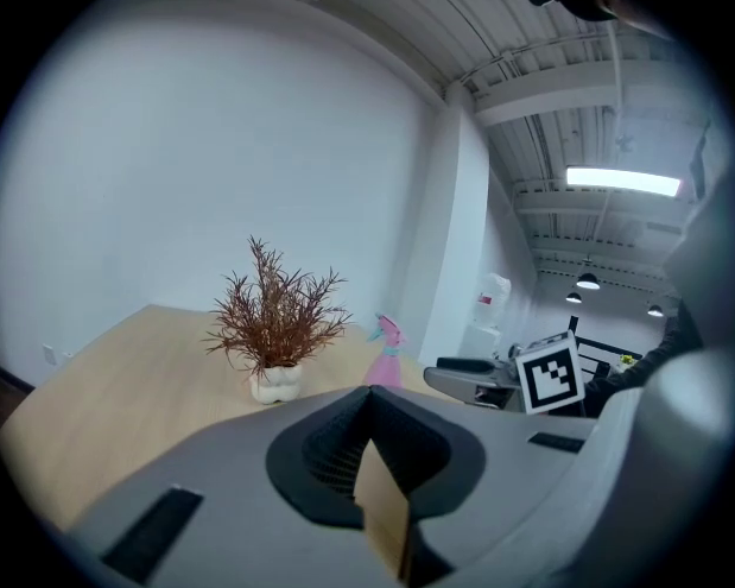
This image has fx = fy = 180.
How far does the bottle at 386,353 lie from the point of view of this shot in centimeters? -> 36.5 cm
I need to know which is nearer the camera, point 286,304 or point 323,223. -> Point 286,304
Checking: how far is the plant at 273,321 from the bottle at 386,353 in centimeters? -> 22.9 cm
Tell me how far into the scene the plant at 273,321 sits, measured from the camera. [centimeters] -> 27.9 cm
